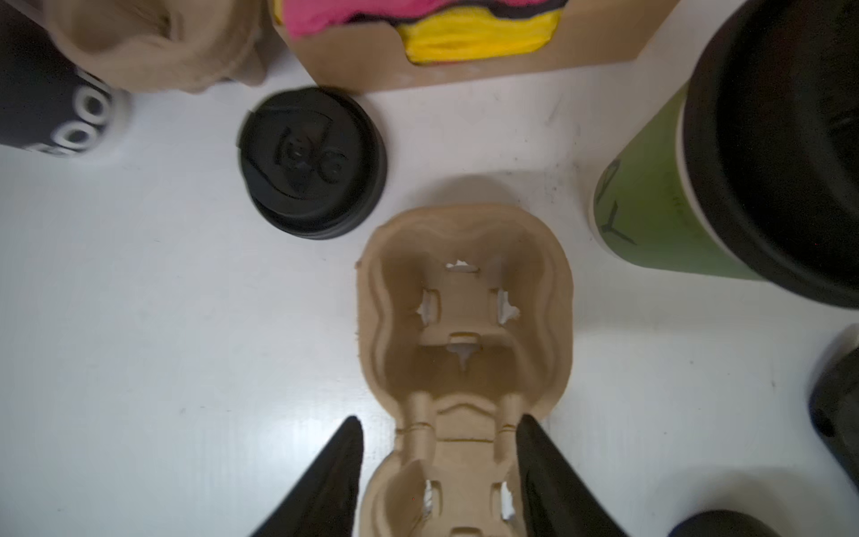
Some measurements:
Question: Once the image is turned upside down by a half-turn rotation, is the pulp cup carrier on the right or left of the takeout coffee?
Answer: right

Question: To crop this photo so the takeout coffee is cut out but the loose black lid stays in, which side should be trimmed: right or left?
Answer: right

Question: If objects are stored in an array ordered by image column, with index 0 at the left, which gets the last index: the loose black lid or the pulp cup carrier?
Answer: the pulp cup carrier

Question: Using a depth slice that isolates whichever of the pulp cup carrier and the takeout coffee is nearer, would the slice contain the takeout coffee?
Answer: yes

